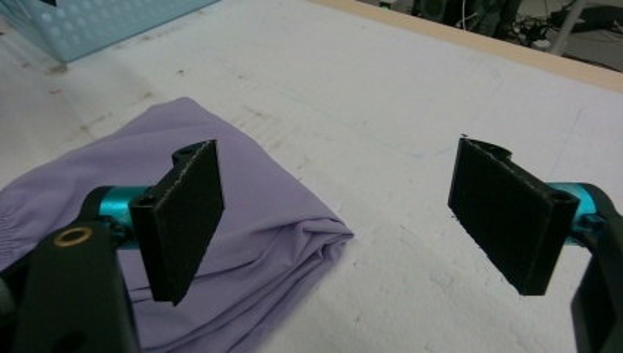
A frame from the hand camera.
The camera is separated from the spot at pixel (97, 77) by 36.8 centimeters.
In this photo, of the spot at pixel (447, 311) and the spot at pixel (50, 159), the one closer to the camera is the spot at pixel (447, 311).
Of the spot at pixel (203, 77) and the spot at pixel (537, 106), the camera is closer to the spot at pixel (537, 106).
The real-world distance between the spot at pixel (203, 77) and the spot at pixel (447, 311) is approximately 32.6 centimeters.
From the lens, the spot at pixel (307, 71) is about 35.7 centimeters away.
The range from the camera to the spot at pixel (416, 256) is 20.4 centimeters.
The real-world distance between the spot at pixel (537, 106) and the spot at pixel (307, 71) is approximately 23.1 centimeters.
